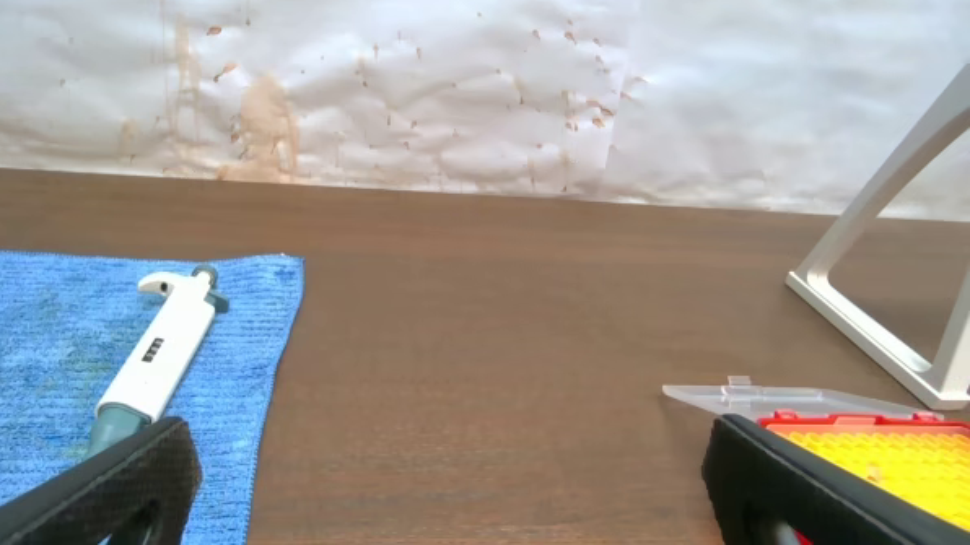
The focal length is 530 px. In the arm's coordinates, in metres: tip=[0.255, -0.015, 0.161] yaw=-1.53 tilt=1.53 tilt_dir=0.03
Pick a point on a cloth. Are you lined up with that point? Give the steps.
Cloth: at (26, 350)
Where the gripper would land, going straight down: below the picture
Offset right in the picture: about -0.259 m
Offset up in the picture: about 0.180 m
Picture right, in the arm's axes = (cos(yaw), sin(yaw)) = (cos(-1.53), sin(-1.53)) = (0.041, -0.999)
Picture up, in the arm's axes = (-sin(yaw), cos(yaw)) = (0.999, 0.041)
Move = offset right * picture right + offset up * picture up = -0.259 * (0.041, -0.999) + 0.180 * (0.999, 0.041) = (0.169, 0.266) m
Target = tip + move = (0.255, -0.015) + (0.169, 0.266) = (0.424, 0.251) m
Distance to move = sqrt(0.169^2 + 0.266^2) = 0.315 m
Lined up (within 0.02 m)? 0.315 >= 0.02, so no
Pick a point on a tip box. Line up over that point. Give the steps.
Tip box: at (840, 431)
Where the gripper would land, going straight down: below the picture
Offset right in the picture: about 0.216 m
Offset up in the picture: about 0.141 m
Picture right, in the arm's axes = (cos(yaw), sin(yaw)) = (cos(-1.53), sin(-1.53)) = (0.041, -0.999)
Picture up, in the arm's axes = (-sin(yaw), cos(yaw)) = (0.999, 0.041)
Move = offset right * picture right + offset up * picture up = 0.216 * (0.041, -0.999) + 0.141 * (0.999, 0.041) = (0.150, -0.210) m
Target = tip + move = (0.255, -0.015) + (0.150, -0.210) = (0.405, -0.225) m
Distance to move = sqrt(0.150^2 + (-0.210)^2) = 0.258 m
Lined up before the move (within 0.02 m)? 0.258 >= 0.02, so no
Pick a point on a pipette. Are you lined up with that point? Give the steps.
Pipette: at (157, 363)
Where the gripper would land, going straight down: below the picture
Offset right in the picture: about -0.162 m
Offset up in the picture: about 0.161 m
Picture right, in the arm's axes = (cos(yaw), sin(yaw)) = (cos(-1.53), sin(-1.53)) = (0.041, -0.999)
Picture up, in the arm's axes = (-sin(yaw), cos(yaw)) = (0.999, 0.041)
Move = offset right * picture right + offset up * picture up = -0.162 * (0.041, -0.999) + 0.161 * (0.999, 0.041) = (0.154, 0.168) m
Target = tip + move = (0.255, -0.015) + (0.154, 0.168) = (0.409, 0.153) m
Distance to move = sqrt(0.154^2 + 0.168^2) = 0.228 m
Lined up (within 0.02 m)? 0.228 >= 0.02, so no
